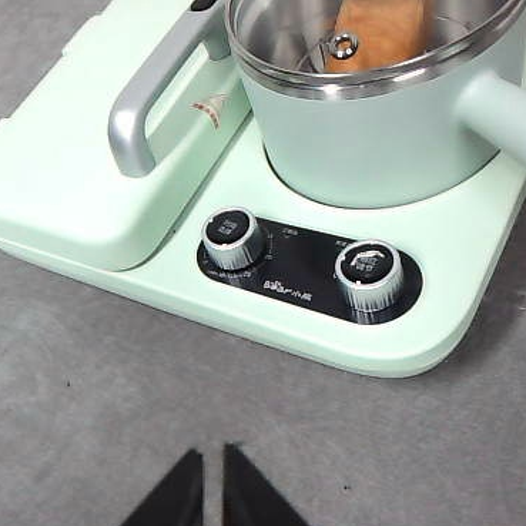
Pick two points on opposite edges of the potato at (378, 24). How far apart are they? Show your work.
Physical size ≈ 4.9 cm
Edges: (335, 24), (431, 24)
Size in the image = 431 - 335 = 96 px
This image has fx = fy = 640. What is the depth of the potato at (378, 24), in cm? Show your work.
Depth = focal length × physical size / size in the image = 640 × 4.9 / 96 = 32.7 cm
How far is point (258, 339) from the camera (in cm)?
37.1
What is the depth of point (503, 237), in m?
0.343
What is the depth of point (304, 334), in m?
0.341
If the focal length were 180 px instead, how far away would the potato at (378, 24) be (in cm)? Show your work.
Depth = focal length × physical size / size in the image = 180 × 4.9 / 96 = 9.2 cm
